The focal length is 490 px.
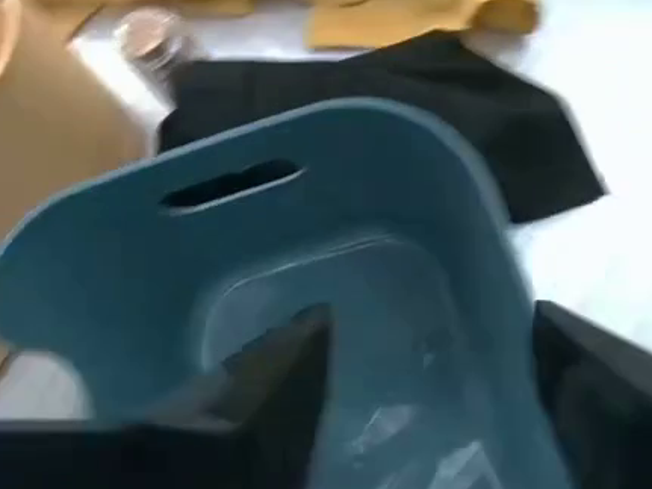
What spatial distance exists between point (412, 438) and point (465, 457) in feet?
0.094

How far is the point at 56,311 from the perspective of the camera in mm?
212

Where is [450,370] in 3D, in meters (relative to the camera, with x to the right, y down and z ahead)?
(0.066, 0.066, 0.252)

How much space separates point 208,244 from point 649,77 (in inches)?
10.56

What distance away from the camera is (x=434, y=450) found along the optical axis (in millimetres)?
250

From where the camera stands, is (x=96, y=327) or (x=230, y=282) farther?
(x=230, y=282)

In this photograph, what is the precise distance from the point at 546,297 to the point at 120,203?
21.5 cm

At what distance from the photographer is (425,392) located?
255 millimetres

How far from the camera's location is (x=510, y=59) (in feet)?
0.943

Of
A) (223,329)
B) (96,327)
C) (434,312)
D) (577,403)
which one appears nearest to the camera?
(577,403)

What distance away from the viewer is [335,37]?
0.314 metres

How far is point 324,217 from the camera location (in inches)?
10.25

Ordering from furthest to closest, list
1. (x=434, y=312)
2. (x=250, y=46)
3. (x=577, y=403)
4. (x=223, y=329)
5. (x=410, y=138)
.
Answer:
(x=250, y=46) → (x=223, y=329) → (x=434, y=312) → (x=410, y=138) → (x=577, y=403)

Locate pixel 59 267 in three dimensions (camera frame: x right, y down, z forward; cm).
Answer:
(-10.5, 0.9, 21.1)

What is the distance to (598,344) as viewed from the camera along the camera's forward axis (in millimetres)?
76

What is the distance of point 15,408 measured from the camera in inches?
12.64

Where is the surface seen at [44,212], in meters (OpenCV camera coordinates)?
(-0.104, -0.012, 0.197)

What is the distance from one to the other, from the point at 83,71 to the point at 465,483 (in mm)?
288

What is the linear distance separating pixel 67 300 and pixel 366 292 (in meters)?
0.140

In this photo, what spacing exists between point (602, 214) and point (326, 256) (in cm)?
15.8

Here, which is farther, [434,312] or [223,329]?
[223,329]

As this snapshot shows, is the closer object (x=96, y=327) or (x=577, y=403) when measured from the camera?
(x=577, y=403)

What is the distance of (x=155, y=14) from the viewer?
28.8 cm
